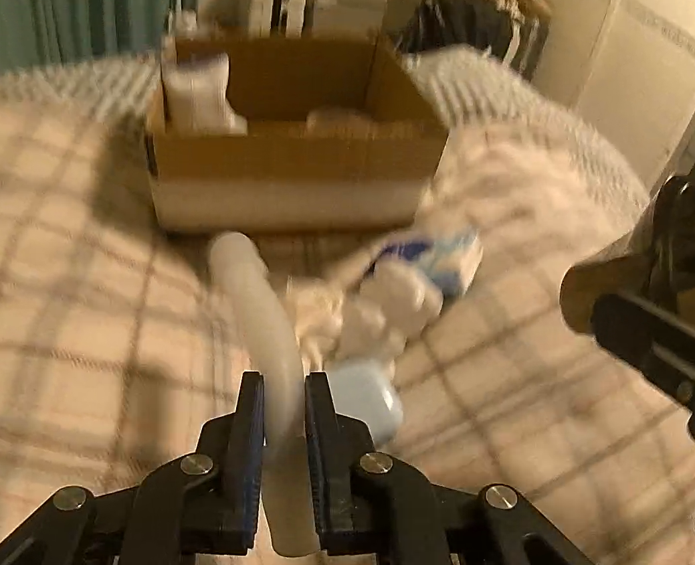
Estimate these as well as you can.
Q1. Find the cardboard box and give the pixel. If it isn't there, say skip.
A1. (296,178)

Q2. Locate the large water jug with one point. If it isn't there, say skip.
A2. skip

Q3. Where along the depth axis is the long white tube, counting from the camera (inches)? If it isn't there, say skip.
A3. The depth is 5.2 inches.

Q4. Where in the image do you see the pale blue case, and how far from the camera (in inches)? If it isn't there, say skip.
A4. (366,401), 8.4 inches

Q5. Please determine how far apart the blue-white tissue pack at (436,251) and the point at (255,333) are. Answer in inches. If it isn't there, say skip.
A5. Approximately 6.8 inches.

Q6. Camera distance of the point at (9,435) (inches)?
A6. Approximately 4.6 inches.

